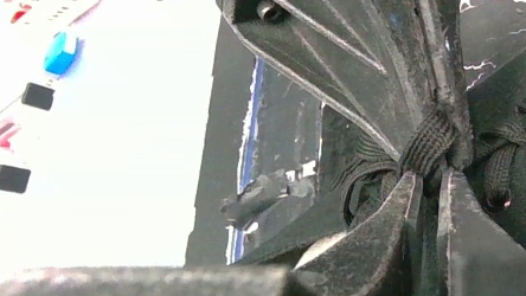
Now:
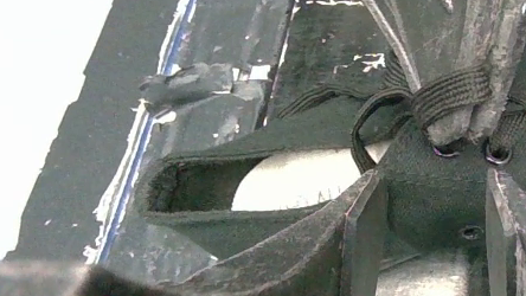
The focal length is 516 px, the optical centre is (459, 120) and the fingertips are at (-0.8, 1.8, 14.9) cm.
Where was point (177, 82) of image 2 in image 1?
[247, 197]
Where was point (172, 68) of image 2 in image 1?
[247, 184]
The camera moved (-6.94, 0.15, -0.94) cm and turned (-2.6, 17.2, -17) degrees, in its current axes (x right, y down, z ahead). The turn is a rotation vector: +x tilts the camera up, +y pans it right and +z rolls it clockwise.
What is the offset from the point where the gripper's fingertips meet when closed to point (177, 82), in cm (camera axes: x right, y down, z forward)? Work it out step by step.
Match in image 1: (247, 197)
Lens distortion: small
With the camera's turn undone = (247, 197) rotated by (2.6, -17.2, 17) degrees = (23, 82)
Shift in x = 23 − 177 = -154 px
Pixels from centre = 23 − 459 = -436 px
Depth = (focal length × move right − pixels from centre × move ahead) ÷ shift = (516 × (-6.94) − (-436) × (-0.94)) ÷ (-154) = (-3581.04 − 409.84) ÷ (-154) = -3990.88 ÷ (-154) = 25.9 cm
Right of the camera = (x − centre x) × depth ÷ focal length = (177 − 459) × 25.9 ÷ 516 = -14.2 cm
Down from the camera = (y − centre y) × depth ÷ focal length = (82 − 120) × 25.9 ÷ 516 = -1.9 cm
From the fingertips = (right, down, depth) − fingertips = (-14.2, -1.9, 25.9) − (-0.8, 1.8, 14.9) = (-13.4, -3.7, 11.0) cm
Would closing now pinch that exact spot? no
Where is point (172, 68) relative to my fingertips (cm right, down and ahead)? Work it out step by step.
Match in image 1: (247, 184)
Lens distortion: small
With the camera's turn undone = (247, 184) rotated by (2.6, -17.2, 17) degrees = (27, 67)
Shift in x = 27 − 172 = -145 px
Pixels from centre = 27 − 459 = -432 px
Depth = (focal length × move right − pixels from centre × move ahead) ÷ shift = (516 × (-6.94) − (-432) × (-0.94)) ÷ (-145) = (-3581.04 − 406.08) ÷ (-145) = -3987.12 ÷ (-145) = 27.5 cm
Right of the camera ≈ -15.5 cm
Down from the camera ≈ -2.8 cm
From the fingertips = (right, down, depth) − fingertips = (-15.5, -2.8, 27.5) − (-0.8, 1.8, 14.9) = (-14.7, -4.6, 12.6) cm
Would closing now pinch that exact spot? no
